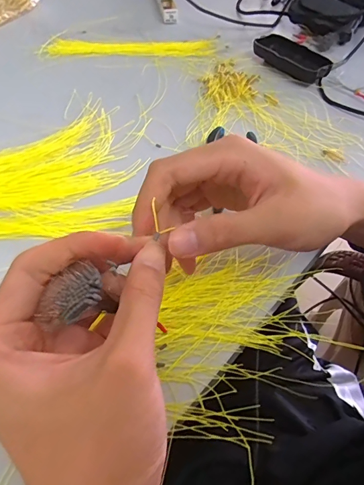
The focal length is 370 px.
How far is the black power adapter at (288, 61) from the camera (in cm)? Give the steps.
Edges: (254, 39), (326, 75)
Actual size: about 11.1 cm
Size in the image = sqrt((326 - 254)^2 + (75 - 39)^2) = 80 px
Distance = focal length * actual size / size in the image = 370 * 11.1 / 80 = 51.3 cm
